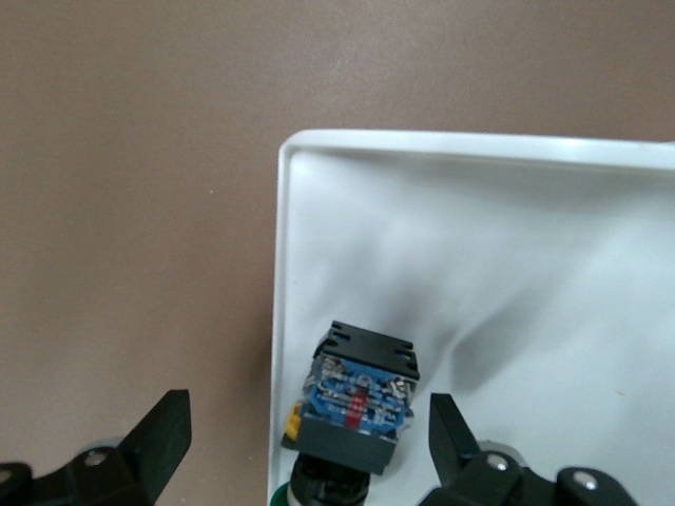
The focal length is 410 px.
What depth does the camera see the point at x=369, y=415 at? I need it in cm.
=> 14.3 cm
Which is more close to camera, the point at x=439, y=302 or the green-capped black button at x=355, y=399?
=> the green-capped black button at x=355, y=399
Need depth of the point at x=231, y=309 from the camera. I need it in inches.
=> 9.7 in
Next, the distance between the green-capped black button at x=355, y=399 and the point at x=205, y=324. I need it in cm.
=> 13.8 cm
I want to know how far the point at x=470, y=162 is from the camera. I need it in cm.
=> 20.6 cm
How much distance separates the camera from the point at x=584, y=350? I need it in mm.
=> 217 mm
